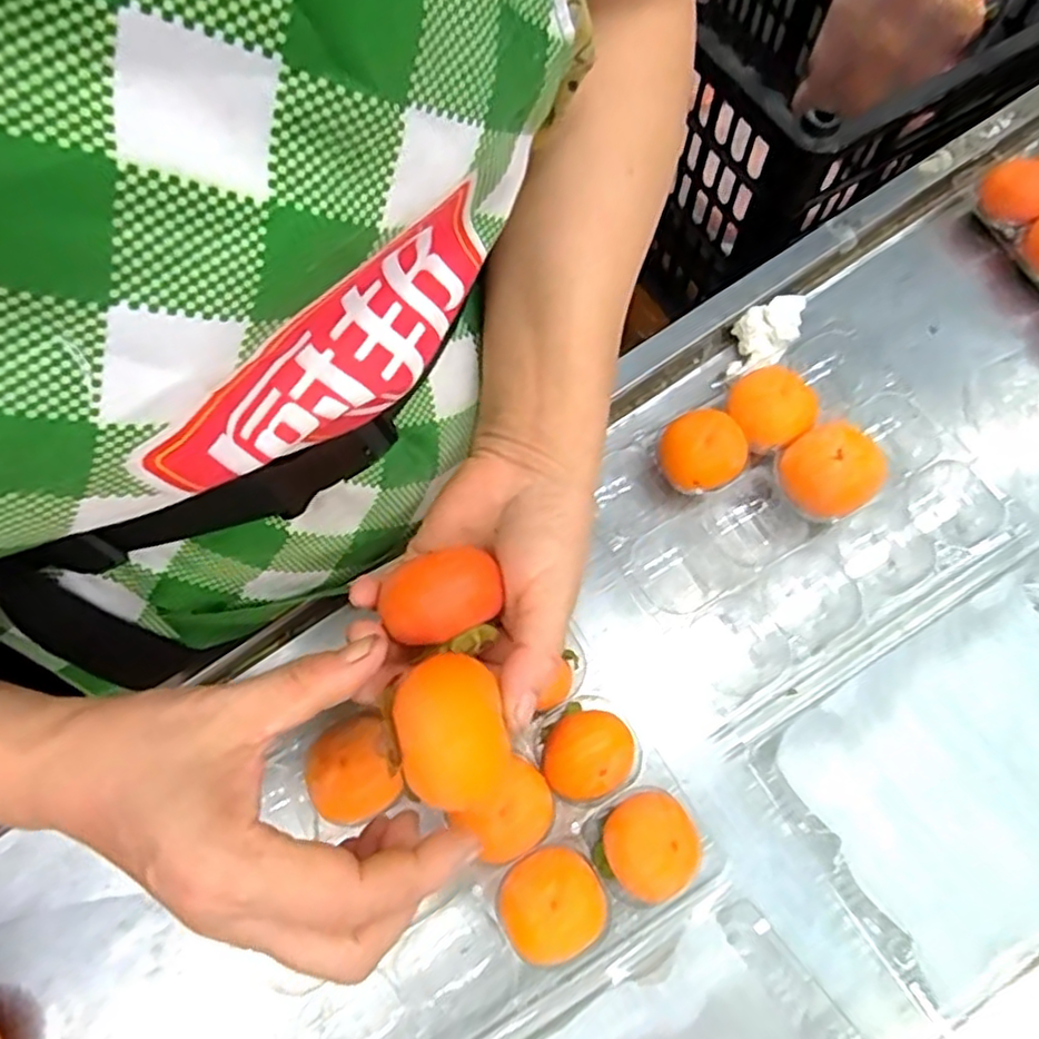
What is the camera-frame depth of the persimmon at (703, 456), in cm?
44.9
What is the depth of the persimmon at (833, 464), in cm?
43.7
